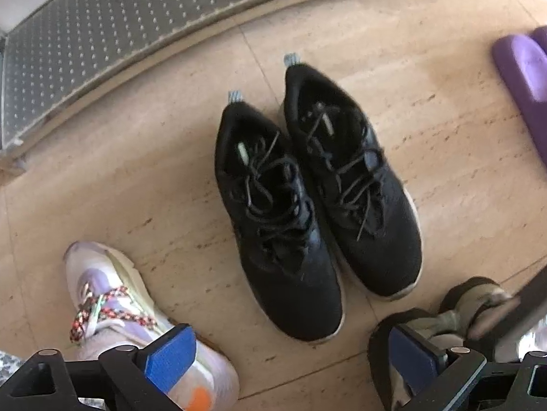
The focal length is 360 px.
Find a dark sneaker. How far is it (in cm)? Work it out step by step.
Position in the image: (371, 213)
Opposite edges: (313, 197), (386, 161)
Size in the image = √((386 − 313)² + (197 − 161)²) = 81 px
Physical size ≈ 7.8 cm
Distance from the camera = focal length × physical size ÷ size in the image = 360 × 7.8 ÷ 81 = 34.7 cm
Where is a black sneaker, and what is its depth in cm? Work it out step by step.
Position in the image: (285, 259)
Opposite edges: (233, 102), (313, 341)
Size in the image = √((313 − 233)² + (341 − 102)²) = 252 px
Physical size ≈ 24.8 cm
Distance from the camera = focal length × physical size ÷ size in the image = 360 × 24.8 ÷ 252 = 35.4 cm
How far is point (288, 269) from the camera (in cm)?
33.9
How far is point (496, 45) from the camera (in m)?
0.396
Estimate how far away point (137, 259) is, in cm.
42.3
